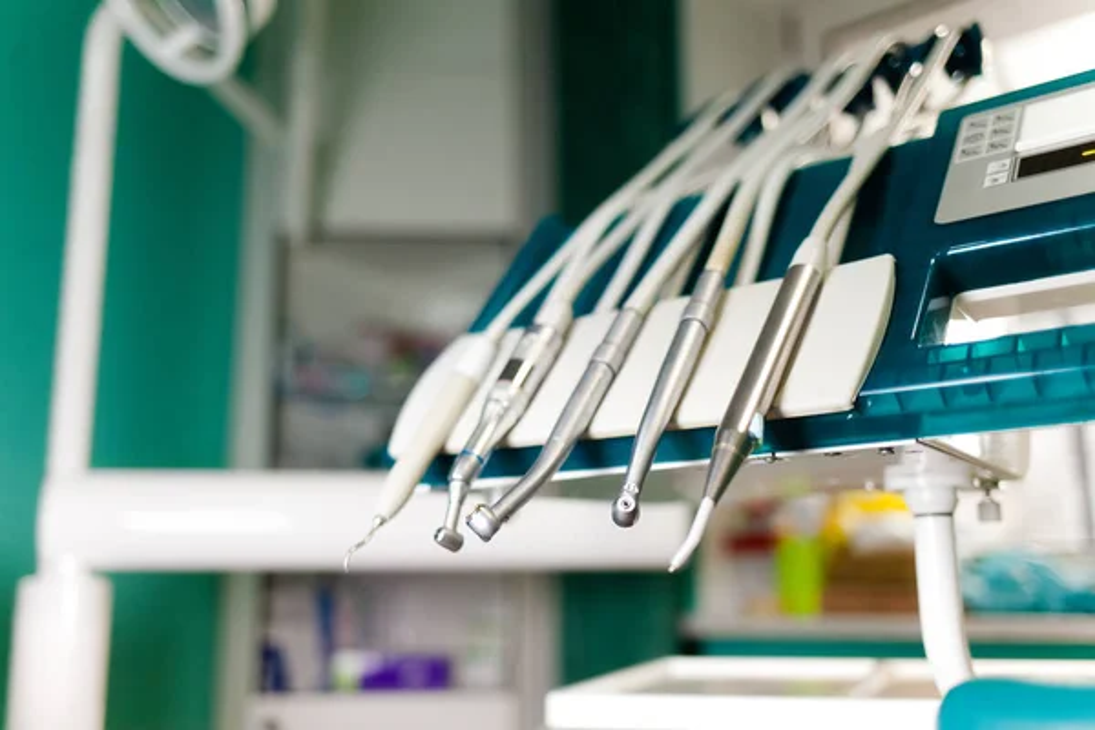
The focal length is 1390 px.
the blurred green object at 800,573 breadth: 0.2 ft
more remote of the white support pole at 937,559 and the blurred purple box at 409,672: the blurred purple box
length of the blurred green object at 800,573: 0.4 ft
